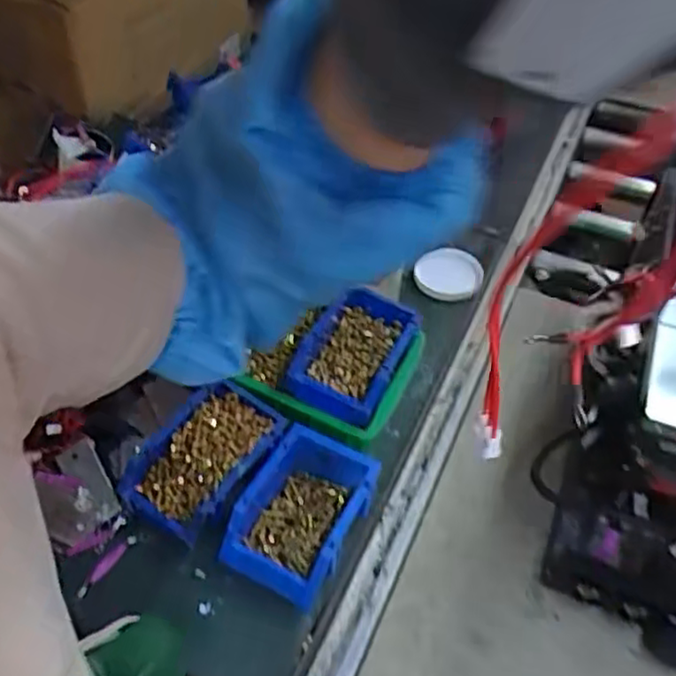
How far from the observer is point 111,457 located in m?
0.78

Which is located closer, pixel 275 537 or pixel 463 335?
pixel 275 537

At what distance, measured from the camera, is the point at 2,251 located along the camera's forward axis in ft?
0.80

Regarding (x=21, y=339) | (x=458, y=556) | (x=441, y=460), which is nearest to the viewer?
(x=21, y=339)

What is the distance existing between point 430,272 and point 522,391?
0.781 feet

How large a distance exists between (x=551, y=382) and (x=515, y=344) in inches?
3.67

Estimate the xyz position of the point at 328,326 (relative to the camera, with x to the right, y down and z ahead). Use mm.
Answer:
(-11, -14, 841)

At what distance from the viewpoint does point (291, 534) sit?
70.9 cm

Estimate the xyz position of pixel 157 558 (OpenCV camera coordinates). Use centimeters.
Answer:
(-18.4, 22.6, 70.3)

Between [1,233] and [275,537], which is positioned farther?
[275,537]

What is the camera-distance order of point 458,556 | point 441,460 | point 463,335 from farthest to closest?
point 463,335 > point 441,460 > point 458,556

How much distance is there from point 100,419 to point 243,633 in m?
0.29

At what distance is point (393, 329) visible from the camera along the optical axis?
833mm

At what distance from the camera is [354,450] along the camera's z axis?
2.391 feet

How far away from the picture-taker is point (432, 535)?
769 millimetres

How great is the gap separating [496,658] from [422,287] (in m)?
0.49

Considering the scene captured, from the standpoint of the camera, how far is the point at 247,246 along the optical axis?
0.967 ft

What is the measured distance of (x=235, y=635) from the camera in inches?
26.08

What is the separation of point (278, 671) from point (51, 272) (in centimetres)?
50.9

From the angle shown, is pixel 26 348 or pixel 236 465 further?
pixel 236 465

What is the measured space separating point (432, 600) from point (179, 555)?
269 mm

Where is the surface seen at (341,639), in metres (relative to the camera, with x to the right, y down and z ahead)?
(0.004, 0.305, 0.692)

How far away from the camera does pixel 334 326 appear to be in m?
0.83
